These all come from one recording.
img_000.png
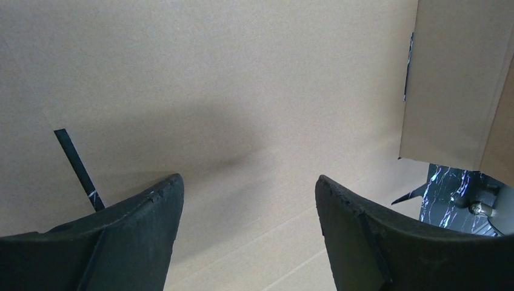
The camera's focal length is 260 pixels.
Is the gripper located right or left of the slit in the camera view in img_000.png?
right
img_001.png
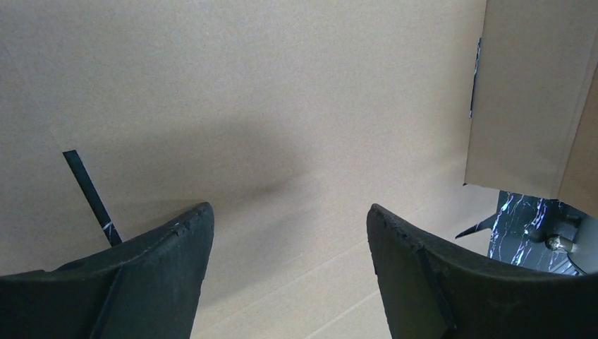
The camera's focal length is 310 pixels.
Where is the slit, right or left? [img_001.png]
left
